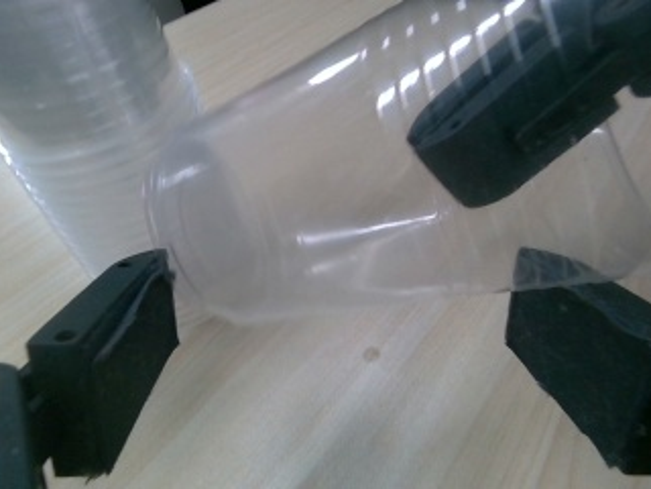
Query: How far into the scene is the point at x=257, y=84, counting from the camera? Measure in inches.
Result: 14.2 inches
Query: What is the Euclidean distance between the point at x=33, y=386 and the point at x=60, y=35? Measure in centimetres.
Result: 9.7 centimetres
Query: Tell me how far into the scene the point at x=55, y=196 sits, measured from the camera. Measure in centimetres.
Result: 14.2 centimetres
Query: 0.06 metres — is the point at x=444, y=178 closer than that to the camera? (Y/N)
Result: N
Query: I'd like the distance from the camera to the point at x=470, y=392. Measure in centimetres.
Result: 16.0 centimetres
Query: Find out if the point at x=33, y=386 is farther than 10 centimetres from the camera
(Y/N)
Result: N
